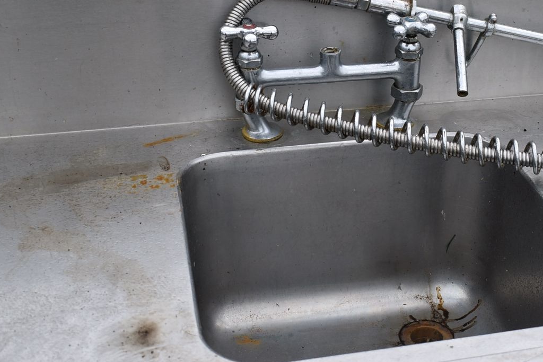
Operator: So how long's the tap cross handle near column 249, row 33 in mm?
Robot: It comes to about 64 mm.
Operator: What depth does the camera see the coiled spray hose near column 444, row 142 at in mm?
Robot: Estimated at 1156 mm.
